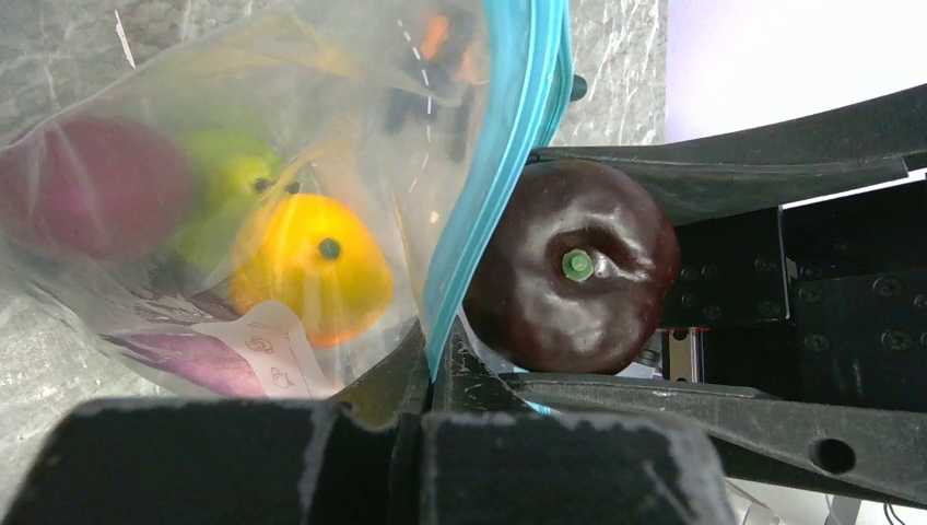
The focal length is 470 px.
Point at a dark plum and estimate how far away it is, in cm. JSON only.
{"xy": [579, 295], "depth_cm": 12.1}
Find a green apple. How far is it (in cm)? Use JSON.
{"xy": [225, 181], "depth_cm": 23.4}
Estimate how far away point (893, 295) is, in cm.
12.9
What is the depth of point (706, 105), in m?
0.608
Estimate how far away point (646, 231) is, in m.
0.124
